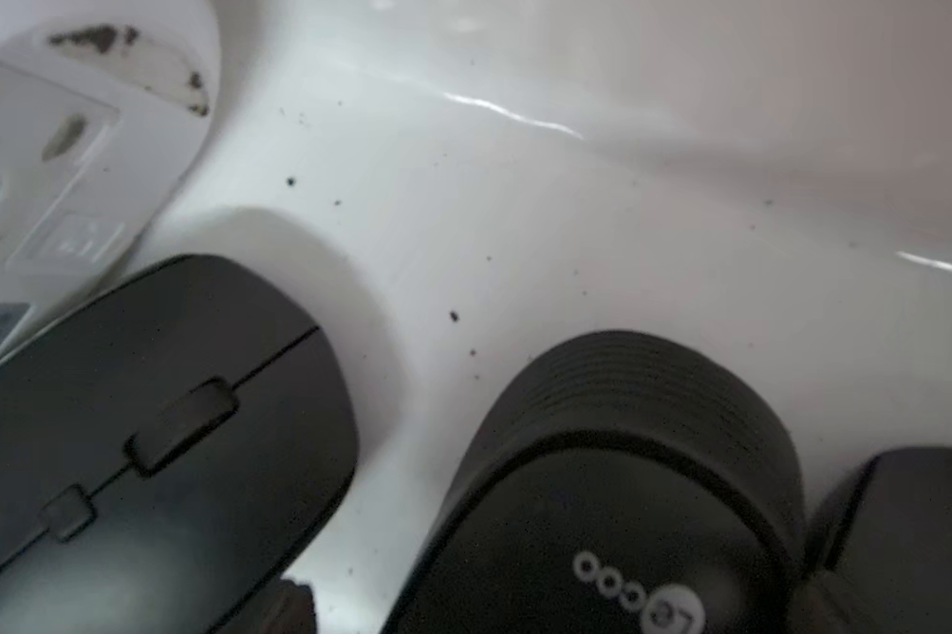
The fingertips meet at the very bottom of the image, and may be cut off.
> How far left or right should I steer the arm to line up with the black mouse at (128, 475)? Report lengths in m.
0.07 meters to the left or so.
